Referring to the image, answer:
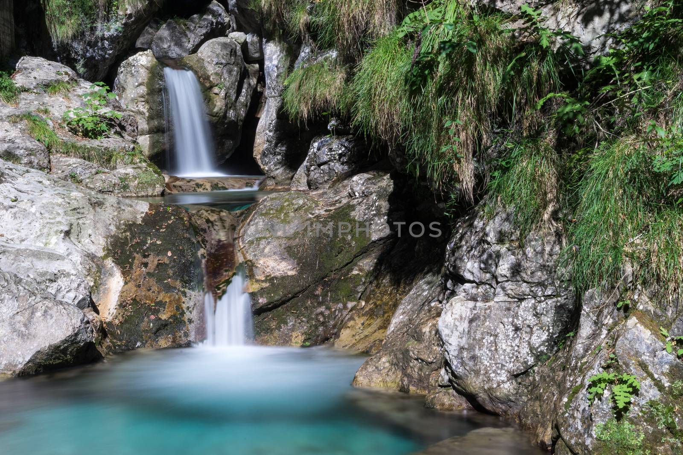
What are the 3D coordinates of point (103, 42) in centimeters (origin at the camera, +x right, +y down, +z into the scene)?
(-494, -386, 1089)

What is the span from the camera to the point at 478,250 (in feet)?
12.7

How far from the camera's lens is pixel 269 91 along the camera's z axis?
34.9 ft

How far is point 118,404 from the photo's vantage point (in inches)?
161

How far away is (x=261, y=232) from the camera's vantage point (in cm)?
609

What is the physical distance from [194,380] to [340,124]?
425 centimetres

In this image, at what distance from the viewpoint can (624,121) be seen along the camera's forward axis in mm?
3381

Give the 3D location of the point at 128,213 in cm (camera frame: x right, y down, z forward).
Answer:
(-246, -16, 605)

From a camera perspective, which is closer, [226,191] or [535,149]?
[535,149]

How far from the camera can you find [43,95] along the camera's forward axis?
941cm

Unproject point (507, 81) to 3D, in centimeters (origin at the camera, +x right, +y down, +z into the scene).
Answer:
(122, -107, 384)

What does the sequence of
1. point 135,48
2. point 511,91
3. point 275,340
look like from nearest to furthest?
point 511,91, point 275,340, point 135,48

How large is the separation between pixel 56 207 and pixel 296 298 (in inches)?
111

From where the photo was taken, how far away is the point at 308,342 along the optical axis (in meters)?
5.39

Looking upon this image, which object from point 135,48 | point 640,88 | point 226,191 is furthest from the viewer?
point 135,48

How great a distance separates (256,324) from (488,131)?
3080 mm

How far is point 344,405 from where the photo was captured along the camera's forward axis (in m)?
4.03

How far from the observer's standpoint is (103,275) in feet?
17.8

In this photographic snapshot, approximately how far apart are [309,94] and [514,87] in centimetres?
392

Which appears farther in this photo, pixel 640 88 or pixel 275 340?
pixel 275 340

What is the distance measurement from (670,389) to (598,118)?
181cm

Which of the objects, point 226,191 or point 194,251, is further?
point 226,191

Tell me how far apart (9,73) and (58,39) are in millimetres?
1557
